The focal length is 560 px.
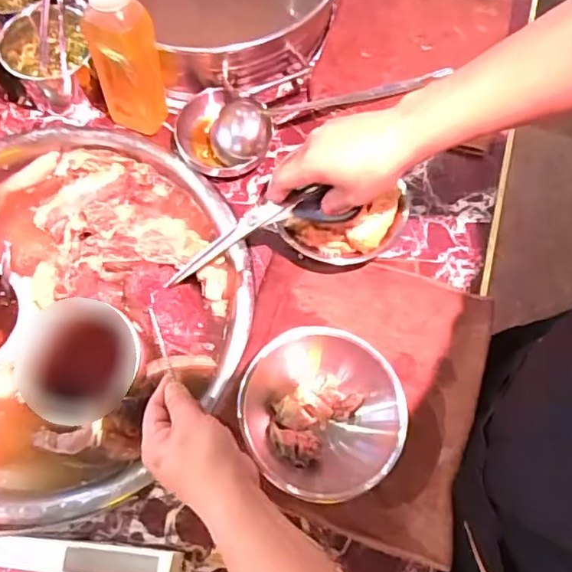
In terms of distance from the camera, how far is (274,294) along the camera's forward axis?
60.7cm

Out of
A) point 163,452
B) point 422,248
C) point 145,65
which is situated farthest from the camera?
point 422,248

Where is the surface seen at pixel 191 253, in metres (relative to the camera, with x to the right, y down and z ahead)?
(-0.105, -0.037, 0.605)

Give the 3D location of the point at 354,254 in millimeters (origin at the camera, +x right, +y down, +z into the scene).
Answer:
(73, -35, 611)

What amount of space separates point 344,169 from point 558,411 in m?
0.239

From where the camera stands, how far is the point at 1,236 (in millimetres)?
639

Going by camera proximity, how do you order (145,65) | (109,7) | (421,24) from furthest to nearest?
(421,24) → (145,65) → (109,7)

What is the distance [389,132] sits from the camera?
1.514 feet

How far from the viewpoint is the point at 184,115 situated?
65.4 centimetres

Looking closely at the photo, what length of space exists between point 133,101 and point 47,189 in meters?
0.152

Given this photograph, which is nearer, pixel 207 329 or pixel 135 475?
pixel 135 475

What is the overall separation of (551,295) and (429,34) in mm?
1124

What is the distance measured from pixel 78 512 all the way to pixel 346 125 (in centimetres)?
42.8

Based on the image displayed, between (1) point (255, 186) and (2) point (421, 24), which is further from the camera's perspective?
(2) point (421, 24)

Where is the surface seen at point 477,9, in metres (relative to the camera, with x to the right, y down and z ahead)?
(0.262, -0.381, 0.761)

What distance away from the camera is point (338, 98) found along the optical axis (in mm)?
675

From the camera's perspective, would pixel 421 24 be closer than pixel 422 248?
No

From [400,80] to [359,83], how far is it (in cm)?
5.4

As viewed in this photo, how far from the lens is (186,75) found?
68.7cm

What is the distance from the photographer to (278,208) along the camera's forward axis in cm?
55.1

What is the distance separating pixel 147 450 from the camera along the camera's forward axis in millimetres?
471

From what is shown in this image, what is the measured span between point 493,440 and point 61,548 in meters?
0.366

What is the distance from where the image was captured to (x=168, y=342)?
58.6cm
